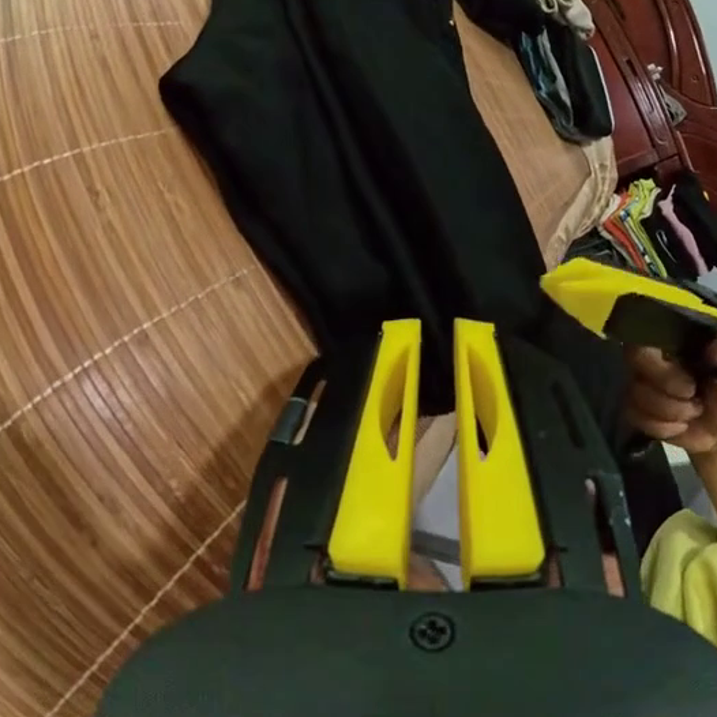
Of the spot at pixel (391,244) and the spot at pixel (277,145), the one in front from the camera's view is the spot at pixel (277,145).
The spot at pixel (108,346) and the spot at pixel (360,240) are 0.115 m apart.
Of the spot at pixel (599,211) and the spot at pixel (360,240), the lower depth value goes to the spot at pixel (360,240).
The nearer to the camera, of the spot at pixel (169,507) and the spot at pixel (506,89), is the spot at pixel (169,507).
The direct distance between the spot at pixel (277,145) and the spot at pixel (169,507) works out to 0.141 m.
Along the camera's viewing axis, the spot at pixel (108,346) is 0.112 m out.
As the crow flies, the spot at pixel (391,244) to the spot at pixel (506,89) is 0.553 m.
